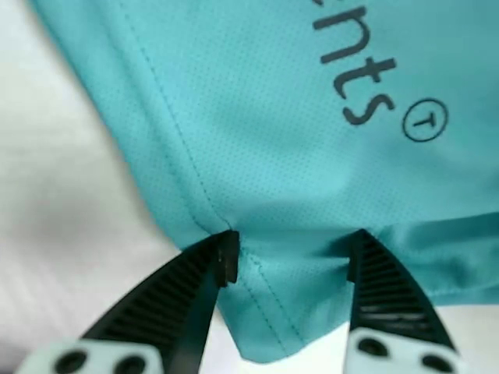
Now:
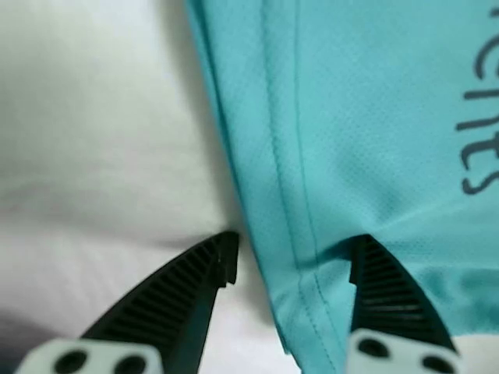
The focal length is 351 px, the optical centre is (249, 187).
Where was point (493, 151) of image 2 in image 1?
[369, 77]
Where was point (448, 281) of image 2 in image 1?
[394, 242]
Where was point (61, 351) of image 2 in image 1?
on the gripper
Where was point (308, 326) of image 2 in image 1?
[256, 310]
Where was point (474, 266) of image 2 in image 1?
[416, 220]
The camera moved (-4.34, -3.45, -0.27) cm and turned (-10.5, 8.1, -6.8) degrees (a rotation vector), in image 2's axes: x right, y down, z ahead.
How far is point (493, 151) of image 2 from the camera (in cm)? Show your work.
In image 1: (369, 77)
Lens distortion: small
Without the rotation = (369, 77) rotated by (10.5, -8.1, 6.8) degrees = (339, 21)
Disparity in x = 339 - 493 = -154 px
Pixels from centre = 339 - 249 = 90 px
Depth = (focal length × move right - pixels from centre × move ahead) / disparity = (351 × (-4.34) - 90 × (-0.27)) / (-154) = (-1523.34 - (-24.3)) / (-154) = -1499.04 / (-154) = 9.7 cm
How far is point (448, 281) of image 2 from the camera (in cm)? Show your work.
In image 1: (394, 242)
Lens distortion: small
Without the rotation = (394, 242) rotated by (10.5, -8.1, 6.8) degrees = (334, 189)
Disparity in x = 334 - 448 = -114 px
Pixels from centre = 334 - 249 = 85 px
Depth = (focal length × move right - pixels from centre × move ahead) / disparity = (351 × (-4.34) - 85 × (-0.27)) / (-114) = (-1523.34 - (-22.95)) / (-114) = -1500.39 / (-114) = 13.2 cm
